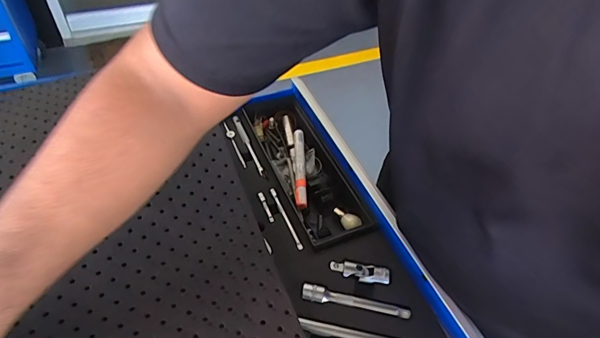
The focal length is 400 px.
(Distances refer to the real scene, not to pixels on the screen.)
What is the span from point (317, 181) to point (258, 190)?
90 millimetres

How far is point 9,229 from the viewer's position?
280 mm

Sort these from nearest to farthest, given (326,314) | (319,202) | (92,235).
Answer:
(92,235), (326,314), (319,202)

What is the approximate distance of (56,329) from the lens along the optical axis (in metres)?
0.34

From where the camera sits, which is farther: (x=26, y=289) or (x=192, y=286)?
(x=192, y=286)

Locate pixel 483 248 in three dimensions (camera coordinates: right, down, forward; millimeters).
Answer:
(156, 67, 342)

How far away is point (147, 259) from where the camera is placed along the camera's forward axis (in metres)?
0.38

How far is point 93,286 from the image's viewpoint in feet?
1.19

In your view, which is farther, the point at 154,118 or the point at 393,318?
the point at 393,318

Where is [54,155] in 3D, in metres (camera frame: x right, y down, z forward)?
(-0.175, -0.010, 0.287)

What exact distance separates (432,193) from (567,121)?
0.477ft

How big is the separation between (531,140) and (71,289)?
0.38 meters

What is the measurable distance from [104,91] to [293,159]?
1.161 feet

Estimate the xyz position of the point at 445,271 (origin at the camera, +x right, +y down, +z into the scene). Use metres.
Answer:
(0.149, 0.105, 0.411)

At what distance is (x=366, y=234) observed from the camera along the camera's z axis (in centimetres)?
51.3

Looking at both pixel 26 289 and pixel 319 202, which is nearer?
pixel 26 289

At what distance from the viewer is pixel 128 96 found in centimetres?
28.9

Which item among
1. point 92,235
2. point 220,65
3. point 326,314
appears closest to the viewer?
point 220,65

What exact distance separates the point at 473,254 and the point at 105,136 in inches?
12.55

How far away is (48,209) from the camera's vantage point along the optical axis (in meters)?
0.28

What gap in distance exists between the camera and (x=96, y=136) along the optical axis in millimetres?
287

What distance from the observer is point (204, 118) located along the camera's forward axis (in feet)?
1.06

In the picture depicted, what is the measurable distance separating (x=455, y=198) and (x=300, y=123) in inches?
15.28
